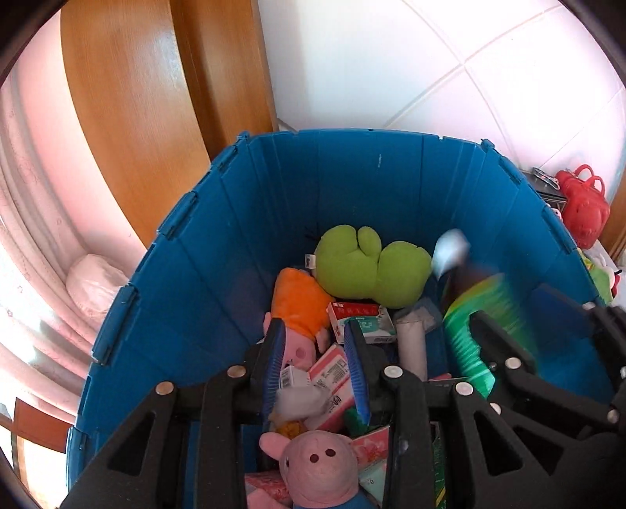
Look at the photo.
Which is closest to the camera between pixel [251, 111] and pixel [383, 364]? I'd say pixel [383, 364].
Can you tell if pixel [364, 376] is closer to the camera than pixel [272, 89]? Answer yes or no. yes
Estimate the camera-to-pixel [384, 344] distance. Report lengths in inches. About 14.6 inches.
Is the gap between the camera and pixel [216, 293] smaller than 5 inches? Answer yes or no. no
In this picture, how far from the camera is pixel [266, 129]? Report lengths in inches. Its depth is about 15.1 inches.
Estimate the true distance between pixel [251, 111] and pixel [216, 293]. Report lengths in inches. Approximately 12.7 inches.
